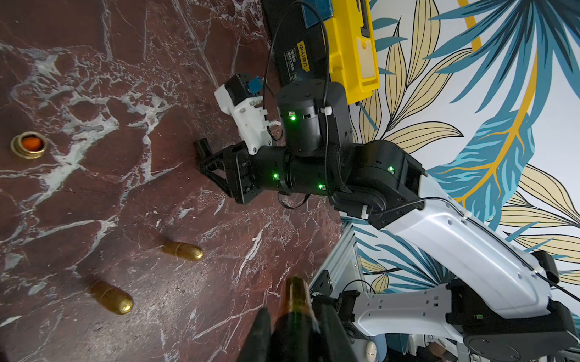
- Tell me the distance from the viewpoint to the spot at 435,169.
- 24.1 inches
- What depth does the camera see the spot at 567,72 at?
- 16.9 inches
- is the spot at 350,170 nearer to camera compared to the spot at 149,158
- Yes
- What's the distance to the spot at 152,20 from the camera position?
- 12.9 inches
